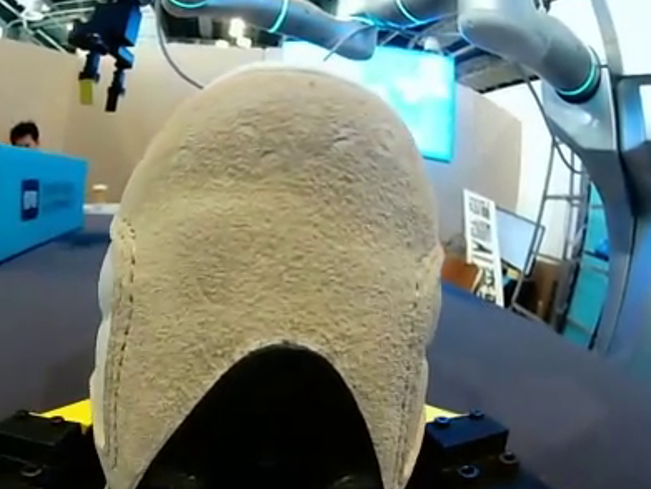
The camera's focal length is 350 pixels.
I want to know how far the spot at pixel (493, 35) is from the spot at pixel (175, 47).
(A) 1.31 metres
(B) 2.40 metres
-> B
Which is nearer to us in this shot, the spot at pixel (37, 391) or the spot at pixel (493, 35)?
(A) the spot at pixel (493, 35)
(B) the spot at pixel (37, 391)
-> B
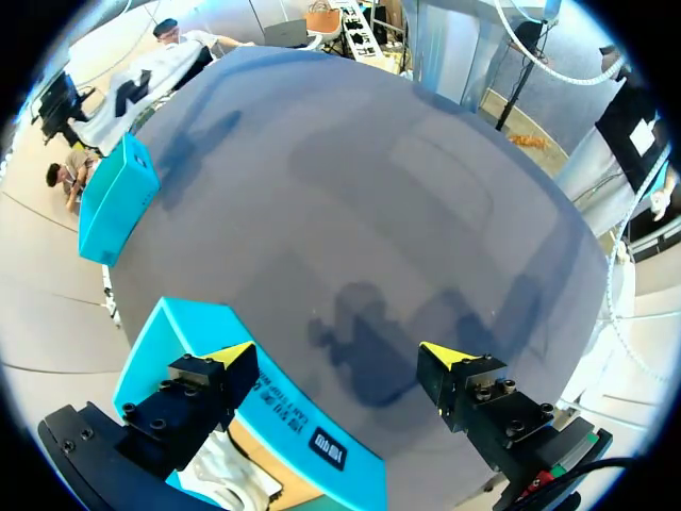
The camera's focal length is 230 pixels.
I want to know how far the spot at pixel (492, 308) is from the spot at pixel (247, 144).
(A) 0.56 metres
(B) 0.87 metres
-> A
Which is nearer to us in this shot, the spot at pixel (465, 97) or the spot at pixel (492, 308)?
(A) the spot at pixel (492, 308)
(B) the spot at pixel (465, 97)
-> A
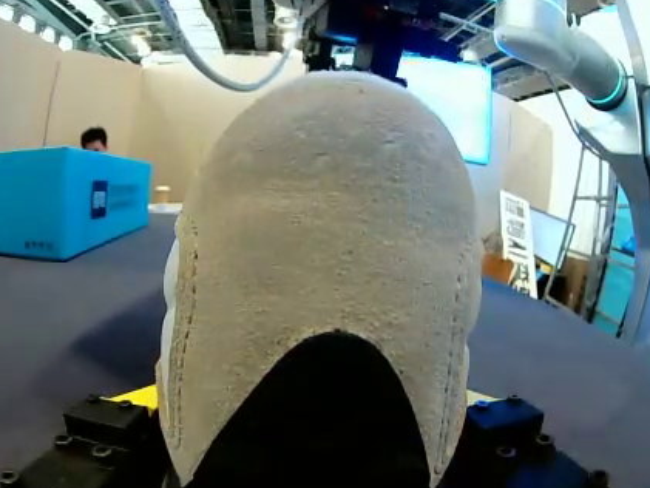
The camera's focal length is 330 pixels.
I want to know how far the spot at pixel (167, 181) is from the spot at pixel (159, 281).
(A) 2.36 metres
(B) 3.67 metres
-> A
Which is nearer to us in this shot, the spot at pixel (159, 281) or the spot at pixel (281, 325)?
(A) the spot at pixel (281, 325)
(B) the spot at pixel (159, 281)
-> A
